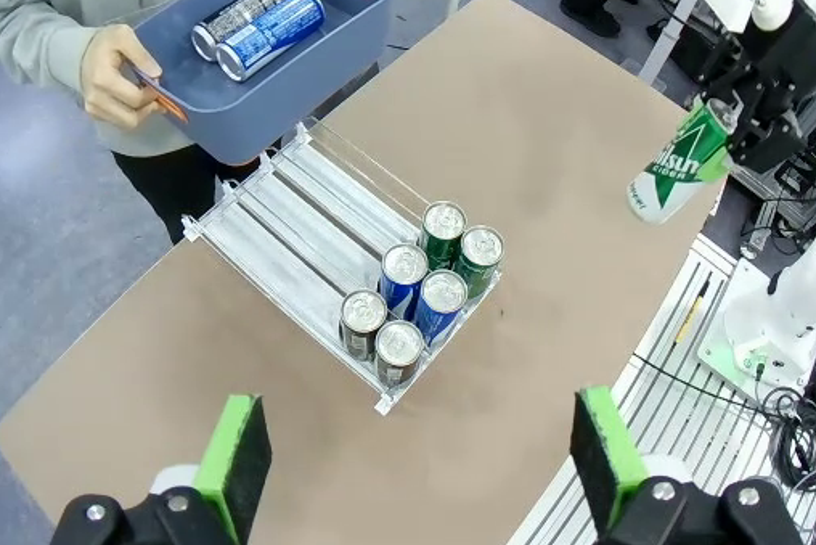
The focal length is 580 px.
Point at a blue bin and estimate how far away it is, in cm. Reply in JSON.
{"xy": [235, 119], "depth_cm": 56.1}
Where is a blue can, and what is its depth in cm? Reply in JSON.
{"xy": [293, 20], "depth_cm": 65.8}
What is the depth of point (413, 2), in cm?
242.4
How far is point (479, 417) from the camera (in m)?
0.709
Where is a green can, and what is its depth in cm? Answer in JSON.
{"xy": [481, 253], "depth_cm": 66.2}
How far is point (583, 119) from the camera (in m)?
0.974
